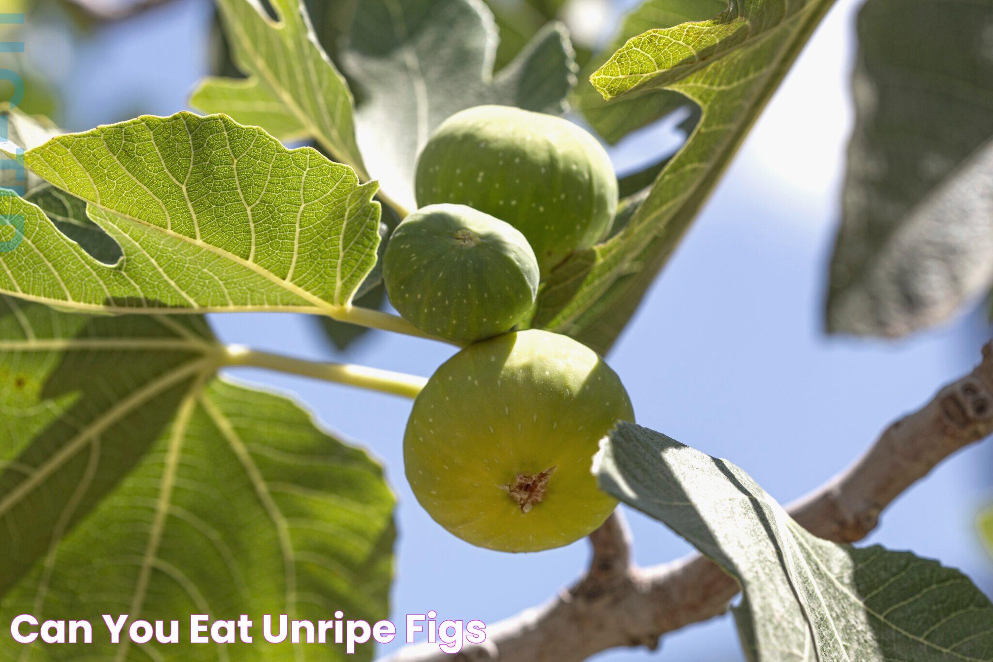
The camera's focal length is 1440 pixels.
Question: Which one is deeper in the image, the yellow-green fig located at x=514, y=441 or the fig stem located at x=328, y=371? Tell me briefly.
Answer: My answer is the fig stem.

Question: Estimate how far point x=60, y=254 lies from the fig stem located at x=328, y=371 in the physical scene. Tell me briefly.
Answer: Somewhere around 6.8 centimetres.

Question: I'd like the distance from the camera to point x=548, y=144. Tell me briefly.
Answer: Approximately 29.5 centimetres.

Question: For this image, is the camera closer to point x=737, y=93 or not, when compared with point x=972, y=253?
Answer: Yes

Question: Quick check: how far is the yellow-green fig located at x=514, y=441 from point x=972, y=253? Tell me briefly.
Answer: That's roughly 21.7 centimetres.

